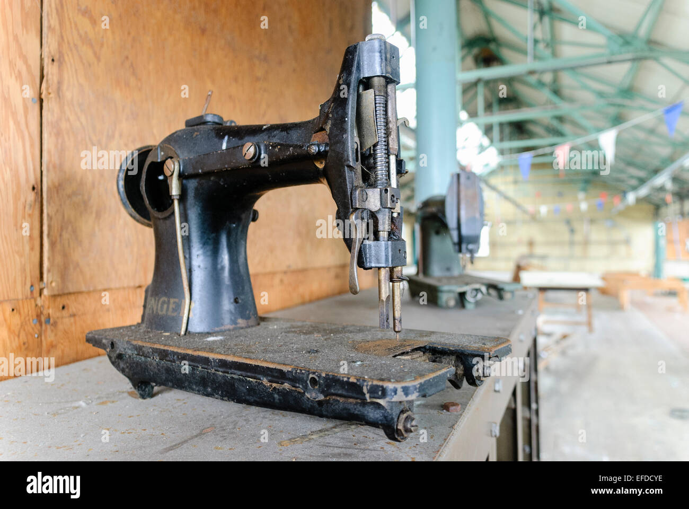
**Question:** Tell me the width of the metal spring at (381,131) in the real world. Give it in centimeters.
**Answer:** about 0.9 centimetres

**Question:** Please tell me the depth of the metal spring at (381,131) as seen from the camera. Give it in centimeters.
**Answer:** about 47.8 centimetres

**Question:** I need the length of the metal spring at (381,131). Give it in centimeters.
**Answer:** about 9.5 centimetres

